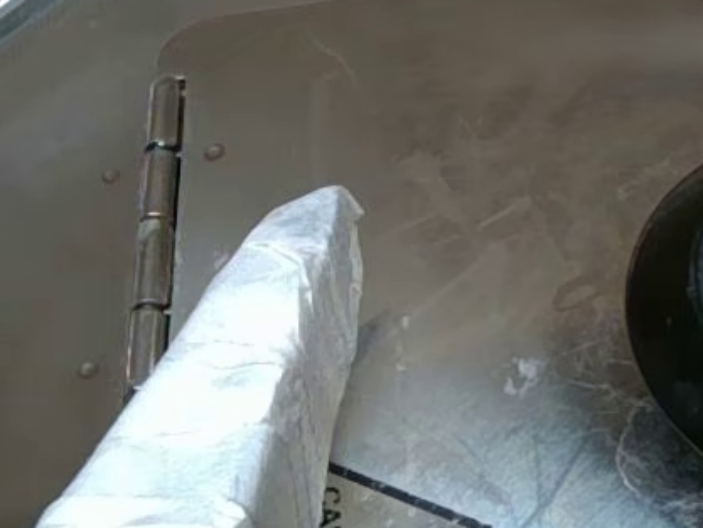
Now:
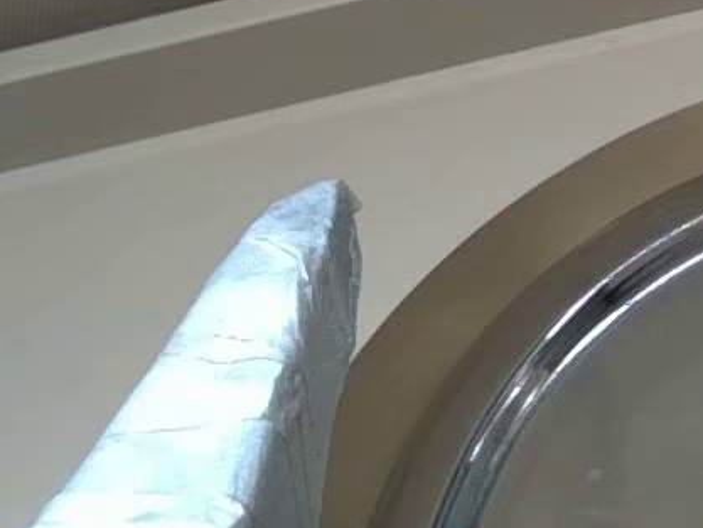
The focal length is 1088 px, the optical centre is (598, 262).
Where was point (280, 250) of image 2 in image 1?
on the gripper
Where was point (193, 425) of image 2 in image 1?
on the gripper
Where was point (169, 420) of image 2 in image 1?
on the gripper
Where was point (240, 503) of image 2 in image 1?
on the gripper
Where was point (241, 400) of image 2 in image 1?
on the gripper
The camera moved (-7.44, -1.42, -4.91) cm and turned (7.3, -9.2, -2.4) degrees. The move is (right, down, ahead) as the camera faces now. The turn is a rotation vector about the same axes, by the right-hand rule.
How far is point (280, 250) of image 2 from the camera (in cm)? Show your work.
Match in image 1: it moves with the camera, so can't triangulate
Depth by eye ≈ 8.9 cm
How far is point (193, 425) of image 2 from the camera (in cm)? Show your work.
Match in image 1: it moves with the camera, so can't triangulate
Depth by eye ≈ 7.0 cm
